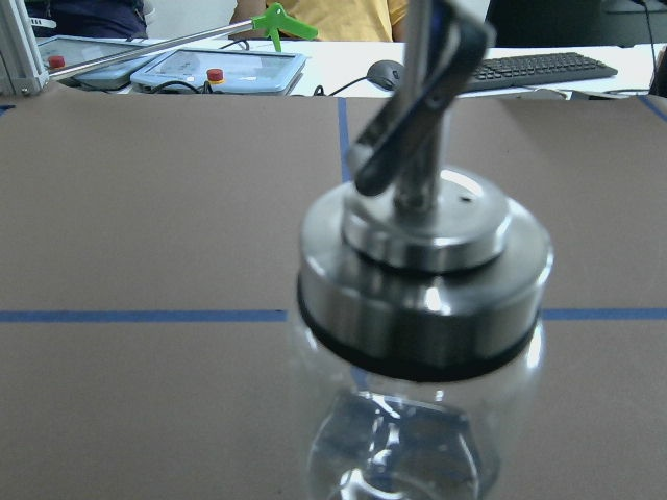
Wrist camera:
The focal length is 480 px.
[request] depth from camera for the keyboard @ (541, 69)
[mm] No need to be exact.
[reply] Around 1032 mm
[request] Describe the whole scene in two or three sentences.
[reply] A clear container with a shiny metal lid and spout stands close to the camera on a brown surface marked with blue lines. Behind it is a white desk holding a black keyboard, a mouse and some light blue trays or cases. Parts of people and a green-tipped grabber-like tool can be seen at the top.
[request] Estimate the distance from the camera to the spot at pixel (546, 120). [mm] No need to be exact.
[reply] Around 590 mm
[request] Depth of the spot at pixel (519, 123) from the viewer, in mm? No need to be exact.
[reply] Around 579 mm
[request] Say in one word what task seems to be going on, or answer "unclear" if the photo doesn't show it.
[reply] Unclear
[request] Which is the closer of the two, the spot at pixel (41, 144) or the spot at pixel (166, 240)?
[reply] The spot at pixel (166, 240)
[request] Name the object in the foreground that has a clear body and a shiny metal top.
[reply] It is a clear bottle or dispenser with a metal pouring spout.
